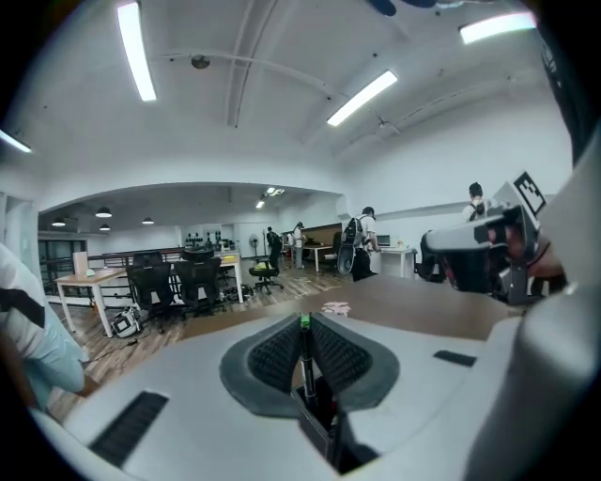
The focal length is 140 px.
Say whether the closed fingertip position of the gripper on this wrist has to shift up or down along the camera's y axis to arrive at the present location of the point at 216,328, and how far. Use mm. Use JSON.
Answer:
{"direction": "down", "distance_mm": 280}

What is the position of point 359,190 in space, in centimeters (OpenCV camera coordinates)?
(140.9, -128.4, 331.4)

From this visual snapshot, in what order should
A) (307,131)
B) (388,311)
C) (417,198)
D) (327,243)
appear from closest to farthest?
(388,311)
(417,198)
(307,131)
(327,243)

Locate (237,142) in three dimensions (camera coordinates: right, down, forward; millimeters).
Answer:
(-1349, -2025, 2398)

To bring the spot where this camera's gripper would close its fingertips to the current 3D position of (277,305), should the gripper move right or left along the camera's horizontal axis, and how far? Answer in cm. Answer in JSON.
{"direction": "left", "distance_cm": 12.9}

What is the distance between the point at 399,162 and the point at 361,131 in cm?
113.9

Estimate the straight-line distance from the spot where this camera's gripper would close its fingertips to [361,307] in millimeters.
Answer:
561

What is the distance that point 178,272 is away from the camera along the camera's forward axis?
1250mm

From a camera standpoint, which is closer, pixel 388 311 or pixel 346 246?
pixel 388 311

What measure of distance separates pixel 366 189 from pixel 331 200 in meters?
1.408

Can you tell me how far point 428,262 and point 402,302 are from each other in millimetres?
1746

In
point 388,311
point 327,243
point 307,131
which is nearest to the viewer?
point 388,311

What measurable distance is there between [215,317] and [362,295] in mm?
709

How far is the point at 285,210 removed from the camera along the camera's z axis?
5.002 m

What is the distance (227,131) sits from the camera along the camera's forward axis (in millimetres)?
2275

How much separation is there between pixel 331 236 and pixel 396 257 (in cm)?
229.3

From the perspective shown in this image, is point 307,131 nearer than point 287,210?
Yes

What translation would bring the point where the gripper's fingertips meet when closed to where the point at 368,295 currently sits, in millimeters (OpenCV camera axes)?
(330, 228, 558)

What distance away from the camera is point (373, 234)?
214.9 cm

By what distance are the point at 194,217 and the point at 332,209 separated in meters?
4.498

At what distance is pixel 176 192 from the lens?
3604 mm

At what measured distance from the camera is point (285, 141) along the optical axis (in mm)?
2880

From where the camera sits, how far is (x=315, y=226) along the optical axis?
16.967ft

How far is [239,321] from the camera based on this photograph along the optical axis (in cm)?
49.4

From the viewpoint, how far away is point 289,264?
564.5cm

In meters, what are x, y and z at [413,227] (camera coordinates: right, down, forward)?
(2.168, -0.263, 2.366)

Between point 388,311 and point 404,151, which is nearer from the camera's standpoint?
point 388,311
